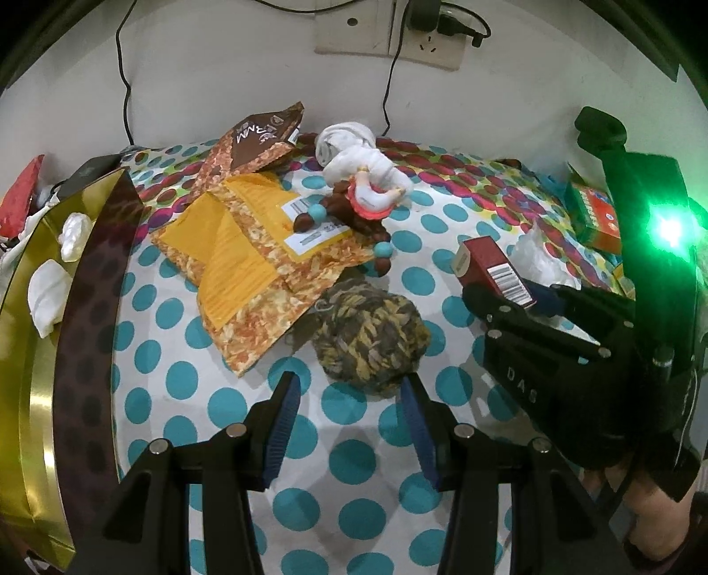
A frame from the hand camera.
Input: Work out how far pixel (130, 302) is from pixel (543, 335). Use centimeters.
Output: They're about 26.9 cm apart.
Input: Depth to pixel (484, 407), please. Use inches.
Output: Its depth is about 5.6 in.
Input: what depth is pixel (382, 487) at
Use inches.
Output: 4.6 in from the camera.
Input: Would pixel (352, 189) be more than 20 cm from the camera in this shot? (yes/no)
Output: No
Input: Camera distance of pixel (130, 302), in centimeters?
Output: About 16.2 cm.
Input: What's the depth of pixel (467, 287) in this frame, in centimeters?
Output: Looks like 17.2 cm.
